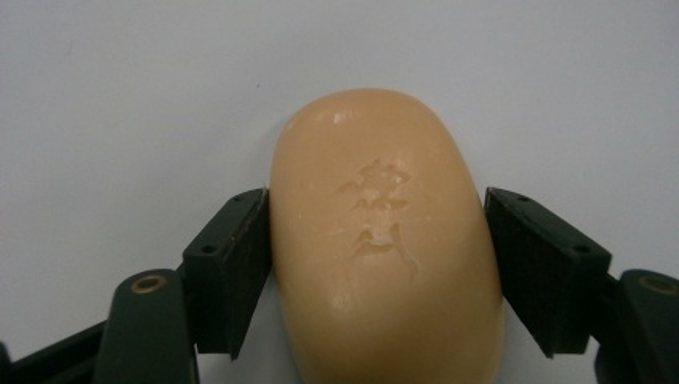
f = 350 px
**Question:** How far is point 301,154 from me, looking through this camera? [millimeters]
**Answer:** ~85 mm.

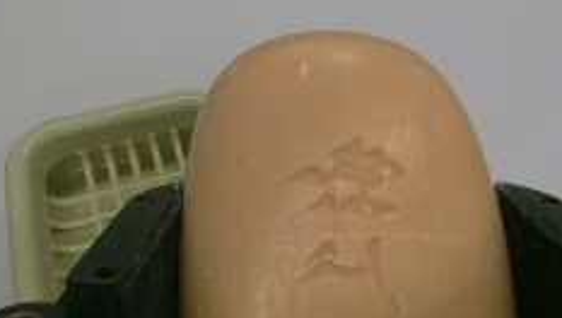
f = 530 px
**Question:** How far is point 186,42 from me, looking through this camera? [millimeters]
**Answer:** ~261 mm.

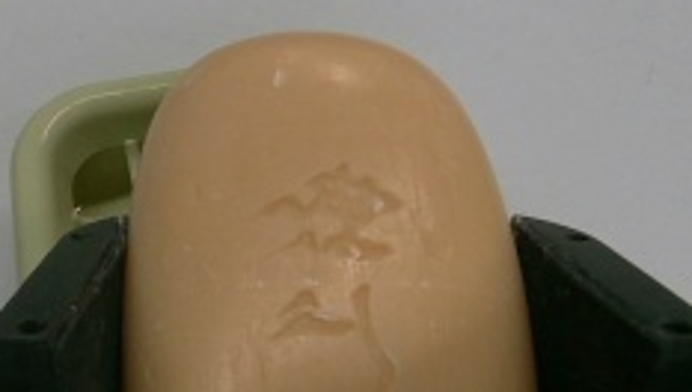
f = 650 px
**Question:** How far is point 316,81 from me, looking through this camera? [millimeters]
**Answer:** ~90 mm.

